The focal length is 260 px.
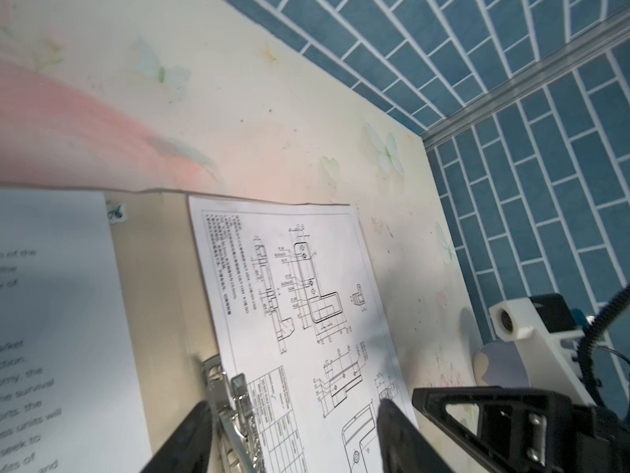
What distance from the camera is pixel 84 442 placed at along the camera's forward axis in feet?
0.352

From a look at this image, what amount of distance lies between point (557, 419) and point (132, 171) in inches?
12.34

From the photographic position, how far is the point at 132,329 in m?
0.135

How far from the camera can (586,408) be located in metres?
0.183

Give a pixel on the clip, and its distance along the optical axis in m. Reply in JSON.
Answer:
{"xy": [236, 409], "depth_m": 0.163}

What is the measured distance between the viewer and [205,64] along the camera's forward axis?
23.9 centimetres

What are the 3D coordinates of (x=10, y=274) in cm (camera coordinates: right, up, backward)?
(-14.0, -1.6, -10.9)

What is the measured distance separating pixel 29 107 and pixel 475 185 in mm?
732

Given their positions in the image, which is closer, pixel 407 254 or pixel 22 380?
pixel 22 380

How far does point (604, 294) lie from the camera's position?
0.510 meters

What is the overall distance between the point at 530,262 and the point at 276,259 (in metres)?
0.590

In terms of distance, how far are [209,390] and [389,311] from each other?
0.807ft

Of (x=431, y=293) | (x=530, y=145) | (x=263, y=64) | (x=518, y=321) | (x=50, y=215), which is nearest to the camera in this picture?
(x=50, y=215)

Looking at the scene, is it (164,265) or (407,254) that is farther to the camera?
(407,254)

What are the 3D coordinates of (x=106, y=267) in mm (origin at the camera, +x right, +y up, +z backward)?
(-115, -16, -136)

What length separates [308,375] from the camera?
21.6 cm

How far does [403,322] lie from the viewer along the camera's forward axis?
0.359 meters

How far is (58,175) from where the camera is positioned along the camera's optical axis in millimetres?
134
